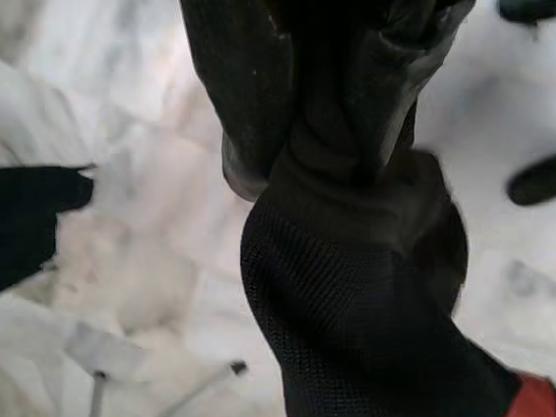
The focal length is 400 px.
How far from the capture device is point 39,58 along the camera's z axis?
873 mm

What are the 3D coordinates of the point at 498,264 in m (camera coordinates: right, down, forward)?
(0.394, 0.101, 0.722)

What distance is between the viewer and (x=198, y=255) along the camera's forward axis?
0.904 m

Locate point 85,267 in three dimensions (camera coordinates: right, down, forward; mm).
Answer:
(-483, 150, 1002)

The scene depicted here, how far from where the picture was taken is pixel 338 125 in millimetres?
66

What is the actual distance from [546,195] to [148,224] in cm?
77.4

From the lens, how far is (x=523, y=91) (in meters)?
0.634

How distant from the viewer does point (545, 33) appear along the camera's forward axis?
60.7 centimetres

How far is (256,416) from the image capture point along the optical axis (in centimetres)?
99.2

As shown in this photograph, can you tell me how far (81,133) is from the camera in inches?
35.34

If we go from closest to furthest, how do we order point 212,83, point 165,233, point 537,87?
point 212,83, point 537,87, point 165,233

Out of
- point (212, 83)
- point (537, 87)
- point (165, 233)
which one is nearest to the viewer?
point (212, 83)

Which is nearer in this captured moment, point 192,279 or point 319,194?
point 319,194

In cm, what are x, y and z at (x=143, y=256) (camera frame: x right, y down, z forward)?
(-31.6, 11.4, 94.4)

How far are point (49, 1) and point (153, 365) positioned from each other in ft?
2.875

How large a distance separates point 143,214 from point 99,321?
35.1cm

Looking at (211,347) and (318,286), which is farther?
(211,347)

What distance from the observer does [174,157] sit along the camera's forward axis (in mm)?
854

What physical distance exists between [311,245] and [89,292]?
108.5 centimetres

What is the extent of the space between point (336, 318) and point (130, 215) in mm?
918

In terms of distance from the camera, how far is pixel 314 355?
2.90 inches

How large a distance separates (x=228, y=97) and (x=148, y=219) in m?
0.895
